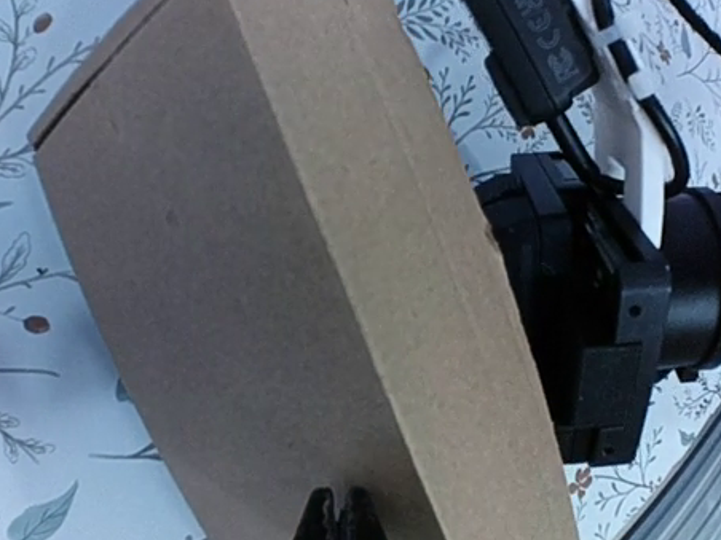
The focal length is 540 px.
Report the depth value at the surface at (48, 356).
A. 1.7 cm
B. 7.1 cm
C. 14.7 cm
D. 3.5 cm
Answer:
C. 14.7 cm
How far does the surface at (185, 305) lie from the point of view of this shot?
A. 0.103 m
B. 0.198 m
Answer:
A. 0.103 m
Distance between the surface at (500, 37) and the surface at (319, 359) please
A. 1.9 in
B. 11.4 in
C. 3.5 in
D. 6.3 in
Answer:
C. 3.5 in
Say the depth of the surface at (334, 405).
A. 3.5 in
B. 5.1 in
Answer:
A. 3.5 in
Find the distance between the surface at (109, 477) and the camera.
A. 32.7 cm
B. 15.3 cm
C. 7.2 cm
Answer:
B. 15.3 cm
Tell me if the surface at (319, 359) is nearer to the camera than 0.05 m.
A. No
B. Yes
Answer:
A. No
